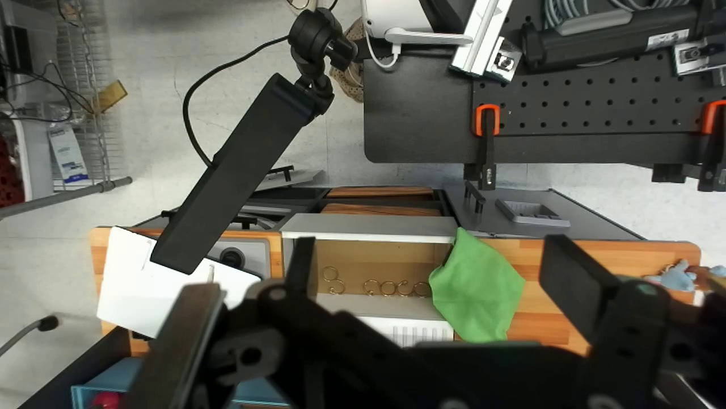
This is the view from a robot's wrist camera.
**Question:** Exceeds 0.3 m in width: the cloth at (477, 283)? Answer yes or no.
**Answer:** No.

